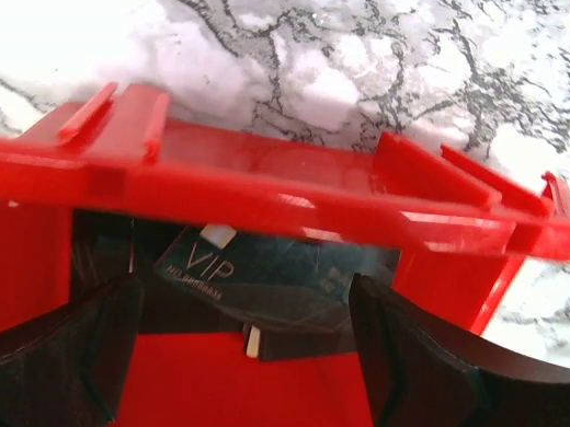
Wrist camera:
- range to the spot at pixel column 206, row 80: 15 cm
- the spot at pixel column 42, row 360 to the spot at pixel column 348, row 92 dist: 13 cm
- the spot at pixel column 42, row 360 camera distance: 8 cm
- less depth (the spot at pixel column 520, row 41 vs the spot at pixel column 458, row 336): the spot at pixel column 458, row 336
